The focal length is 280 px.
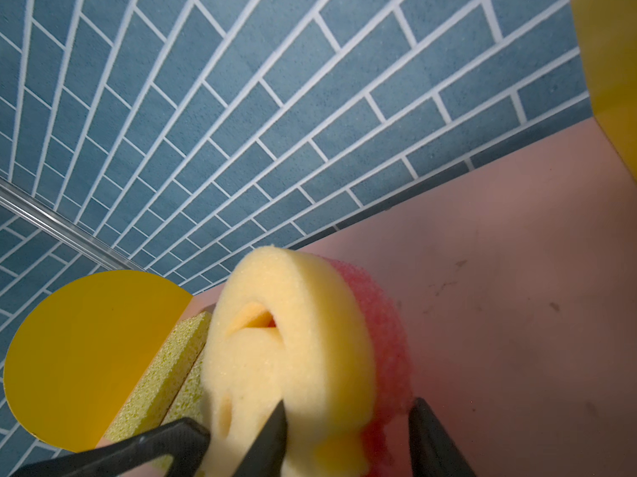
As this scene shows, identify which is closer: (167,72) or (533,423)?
(533,423)

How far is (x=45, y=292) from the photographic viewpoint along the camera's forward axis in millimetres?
663

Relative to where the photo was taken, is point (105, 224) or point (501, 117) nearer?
point (501, 117)

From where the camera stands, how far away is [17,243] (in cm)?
66.2

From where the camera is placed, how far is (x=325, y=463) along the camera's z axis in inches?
2.66

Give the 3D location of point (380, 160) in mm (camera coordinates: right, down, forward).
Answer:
(82, -94, 366)

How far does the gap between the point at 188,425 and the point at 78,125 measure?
1.771 feet

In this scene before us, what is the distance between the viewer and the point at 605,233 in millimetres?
102

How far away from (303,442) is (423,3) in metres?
0.32

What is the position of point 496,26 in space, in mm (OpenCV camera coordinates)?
(159, -176, 245)

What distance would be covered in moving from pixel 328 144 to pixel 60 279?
68.6 cm

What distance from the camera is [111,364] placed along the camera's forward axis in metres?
0.37

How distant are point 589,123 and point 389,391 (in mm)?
174

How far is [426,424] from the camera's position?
6.8 centimetres

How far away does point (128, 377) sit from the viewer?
379 mm

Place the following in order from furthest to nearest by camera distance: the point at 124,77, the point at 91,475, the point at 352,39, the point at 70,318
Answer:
the point at 124,77 → the point at 70,318 → the point at 352,39 → the point at 91,475

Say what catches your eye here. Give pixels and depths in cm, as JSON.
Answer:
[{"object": "shelf", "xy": [550, 248], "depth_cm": 11.4}, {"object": "tilted smiley sponge", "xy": [286, 344], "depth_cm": 8.2}]

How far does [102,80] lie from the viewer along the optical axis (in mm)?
412
